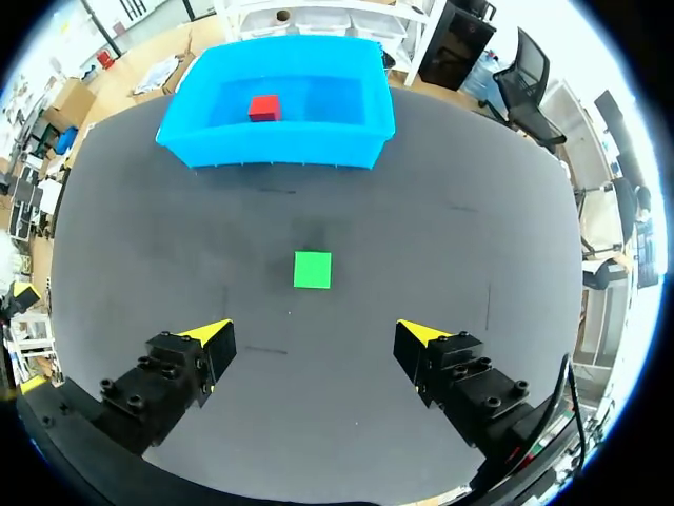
Depth to point (380, 288), please.
[A] 0.41 meters
[B] 0.21 meters
B
What's the distance to point (308, 337) from the camera position?
[A] 0.30 meters
[B] 0.20 meters
[C] 0.13 meters
[D] 0.08 meters
B
Nearer to camera: point (394, 99), or point (239, 349)?
[A] point (239, 349)
[B] point (394, 99)
A
Depth estimate for point (298, 264), please.
[A] 0.28 meters
[B] 0.18 meters
B
How far would I have to move to get from point (428, 196) to point (298, 264) in a straight line?
[A] 0.16 meters
[B] 0.08 meters
A
I want to know how far point (163, 174) is from the camera.
[A] 0.22 meters
[B] 0.31 meters
A
In this image, is point (428, 196) over 0.1 meters away from the camera?
[A] Yes
[B] No
A
